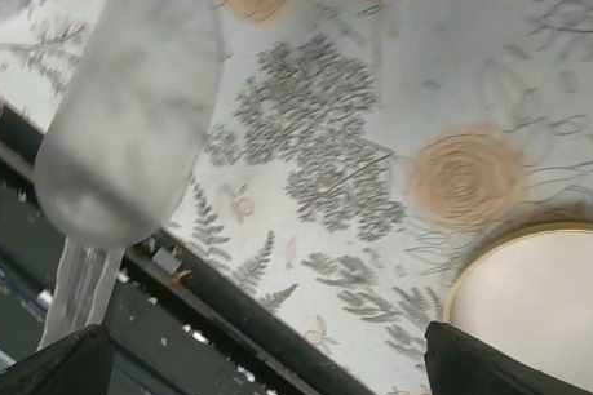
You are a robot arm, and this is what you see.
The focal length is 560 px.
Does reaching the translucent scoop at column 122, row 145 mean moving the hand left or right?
left
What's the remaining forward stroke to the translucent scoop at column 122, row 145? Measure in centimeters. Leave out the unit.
11.8
